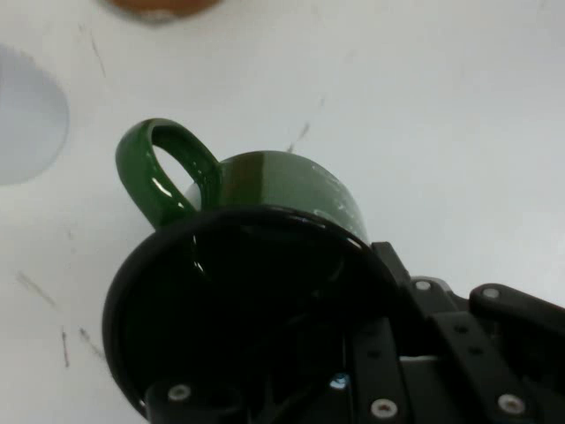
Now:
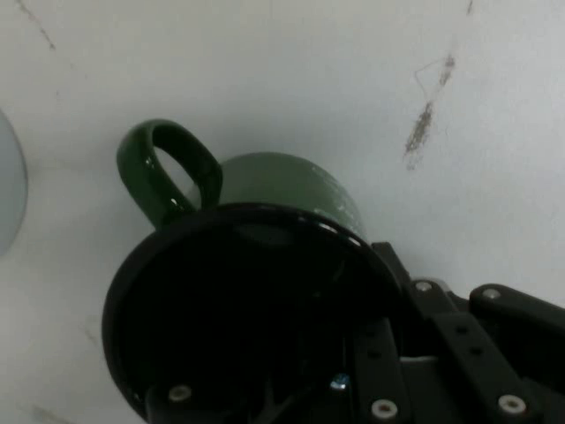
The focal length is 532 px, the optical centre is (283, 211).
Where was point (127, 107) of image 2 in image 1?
[133, 109]
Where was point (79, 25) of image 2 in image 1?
[121, 63]
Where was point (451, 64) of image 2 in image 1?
[307, 126]
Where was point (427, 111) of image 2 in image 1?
[290, 148]
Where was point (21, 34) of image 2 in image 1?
[89, 60]
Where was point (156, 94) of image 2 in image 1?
[150, 106]
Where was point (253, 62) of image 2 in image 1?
[206, 101]
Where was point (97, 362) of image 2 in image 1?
[68, 251]
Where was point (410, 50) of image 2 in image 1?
[288, 115]
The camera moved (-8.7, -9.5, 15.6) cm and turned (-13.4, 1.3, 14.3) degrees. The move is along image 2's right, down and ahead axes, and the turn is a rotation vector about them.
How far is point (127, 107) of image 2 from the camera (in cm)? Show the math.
In image 1: (133, 109)
Lens distortion: small
With the camera's turn undone = (133, 109) rotated by (13.4, -1.3, -14.3) degrees = (71, 18)
Parallax in y = 18 - 107 = -89 px
Pixels from centre = 18 - 211 = -193 px
Depth = (focal length * move down - pixels from centre * move ahead) / parallax = (532 * (-9.5) - (-193) * 15.6) / (-89) = (-5054 - (-3010.8)) / (-89) = -2043.2 / (-89) = 23.0 cm
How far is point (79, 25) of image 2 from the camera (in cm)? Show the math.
In image 1: (121, 63)
Lens distortion: small
With the camera's turn undone = (121, 63) rotated by (13.4, -1.3, -14.3) degrees = (41, -31)
Parallax in y = -31 - 25 = -56 px
Pixels from centre = -31 - 211 = -242 px
Depth = (focal length * move down - pixels from centre * move ahead) / parallax = (532 * (-9.5) - (-242) * 15.6) / (-56) = (-5054 - (-3775.2)) / (-56) = -1278.8 / (-56) = 22.8 cm
